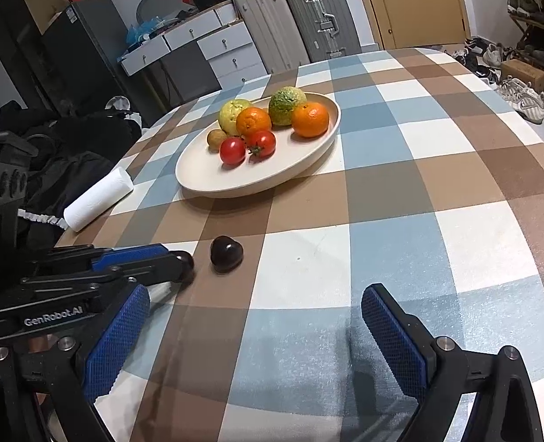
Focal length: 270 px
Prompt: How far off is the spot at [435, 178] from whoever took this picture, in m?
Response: 0.185 m

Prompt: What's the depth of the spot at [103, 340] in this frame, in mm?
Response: 68 mm

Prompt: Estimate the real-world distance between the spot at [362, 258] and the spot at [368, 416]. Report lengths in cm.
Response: 9.7 cm

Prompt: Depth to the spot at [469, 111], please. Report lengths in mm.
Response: 225 mm

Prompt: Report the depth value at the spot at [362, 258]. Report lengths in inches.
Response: 6.5 in

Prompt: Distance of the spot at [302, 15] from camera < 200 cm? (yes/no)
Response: Yes

